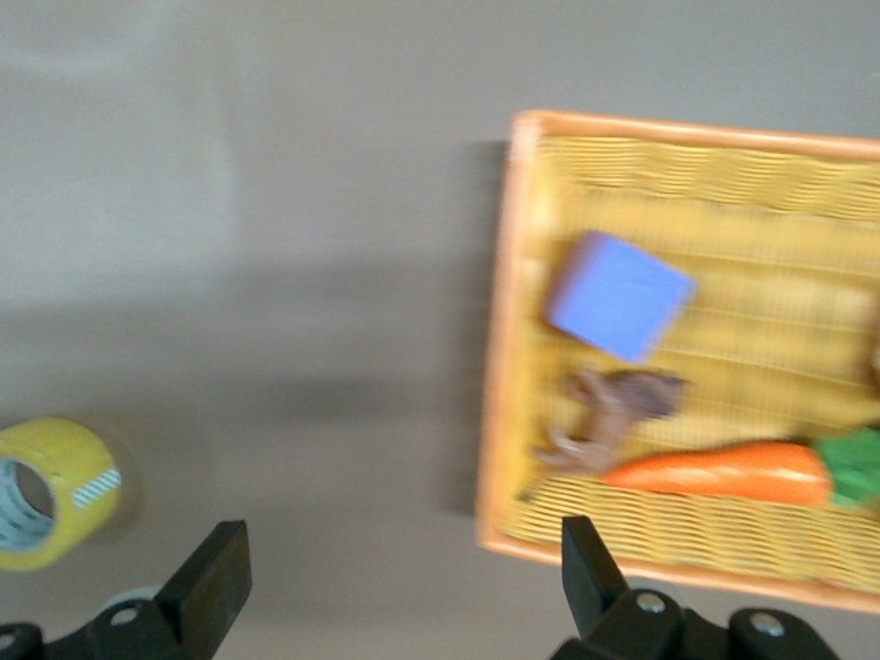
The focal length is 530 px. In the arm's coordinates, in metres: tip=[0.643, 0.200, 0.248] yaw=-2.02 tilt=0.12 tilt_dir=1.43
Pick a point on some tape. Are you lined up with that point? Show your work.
Tape: at (65, 454)
Where the gripper would land: (461, 362)
Offset right in the image ~ -0.303 m
Offset up in the image ~ -0.067 m
Image right, in the arm's axes = (cos(yaw), sin(yaw)) = (cos(-2.02), sin(-2.02)) = (-0.434, -0.901)
Image up, in the arm's axes = (-sin(yaw), cos(yaw)) = (0.901, -0.434)
Move = offset right * image right + offset up * image up = -0.303 * (-0.434, -0.901) + (-0.067) * (0.901, -0.434) = (0.071, 0.302) m
New position = tip + move = (0.643, 0.200) + (0.071, 0.302) = (0.714, 0.502) m
Distance to move = sqrt(0.071**2 + 0.302**2) = 0.310 m
Lined up (within 0.02 m)? 0.310 >= 0.02, so no
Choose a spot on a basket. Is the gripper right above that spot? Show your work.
Basket: at (767, 216)
Where the gripper would land: (461, 362)
Offset right in the image ~ 0.213 m
Offset up in the image ~ 0.106 m
Image right, in the arm's axes = (cos(yaw), sin(yaw)) = (cos(-2.02), sin(-2.02)) = (-0.434, -0.901)
Image up, in the arm's axes = (-sin(yaw), cos(yaw)) = (0.901, -0.434)
Move = offset right * image right + offset up * image up = 0.213 * (-0.434, -0.901) + 0.106 * (0.901, -0.434) = (0.003, -0.238) m
New position = tip + move = (0.643, 0.200) + (0.003, -0.238) = (0.646, -0.038) m
Distance to move = sqrt(0.003**2 + (-0.238)**2) = 0.238 m
Lined up (within 0.02 m)? 0.238 >= 0.02, so no
